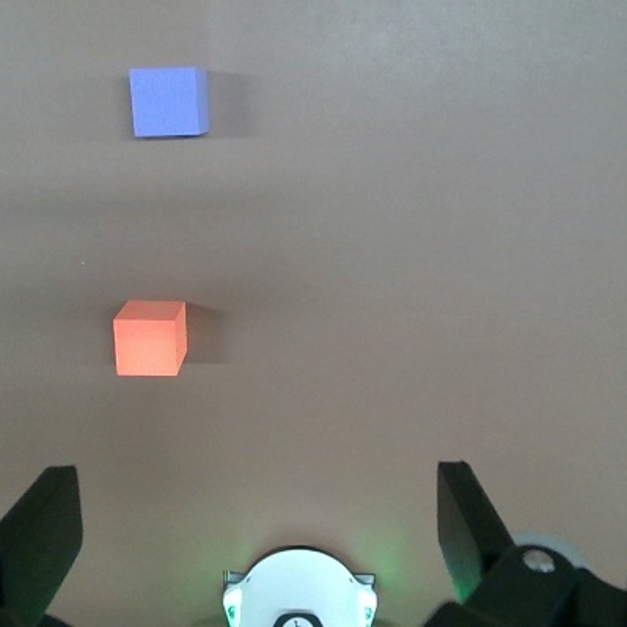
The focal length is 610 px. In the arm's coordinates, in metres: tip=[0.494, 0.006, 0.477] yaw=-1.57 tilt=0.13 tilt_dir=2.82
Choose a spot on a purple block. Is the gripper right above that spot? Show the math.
Purple block: pixel (168, 102)
Spot straight below the gripper: (302, 200)
Error right in the image: about -0.117 m
Error up in the image: about 0.099 m
Image right, in the arm's axes = (cos(yaw), sin(yaw)) = (cos(-1.57), sin(-1.57)) = (0.001, -1.000)
Image up, in the arm's axes = (-sin(yaw), cos(yaw)) = (1.000, 0.001)
Move = error right * image right + error up * image up = -0.117 * (0.001, -1.000) + 0.099 * (1.000, 0.001) = (0.099, 0.117) m
Goal = tip + move = (0.494, 0.006) + (0.099, 0.117) = (0.593, 0.123) m
Distance to move = sqrt(0.099^2 + 0.117^2) = 0.153 m
Lined up (within 0.02 m)? 0.153 >= 0.02, so no
